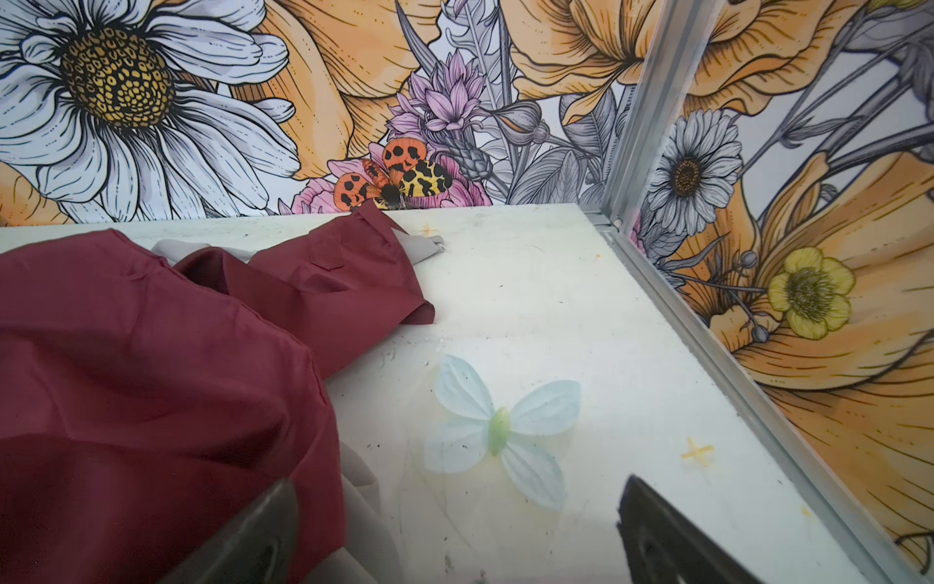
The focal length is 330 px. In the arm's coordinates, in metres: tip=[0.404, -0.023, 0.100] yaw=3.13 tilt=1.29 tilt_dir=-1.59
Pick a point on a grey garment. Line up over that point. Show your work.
Grey garment: pixel (420, 246)
Spot straight below the gripper: (453, 573)
Error right in the picture ≈ -0.034 m
Error up in the picture ≈ 0.250 m
Picture right, in the arm's axes = (cos(yaw), sin(yaw)) = (cos(3.13), sin(3.13)) = (-1.000, 0.012)
Picture up, in the arm's axes = (-sin(yaw), cos(yaw)) = (-0.012, -1.000)
Move = error right * picture right + error up * picture up = -0.034 * (-1.000, 0.012) + 0.250 * (-0.012, -1.000) = (0.031, -0.250) m
Target = tip + move = (0.404, -0.023) + (0.031, -0.250) = (0.435, -0.273) m
Length of the move = sqrt(0.031^2 + (-0.250)^2) = 0.252 m
Lined up to begin with (within 0.02 m)? 0.252 >= 0.02, so no
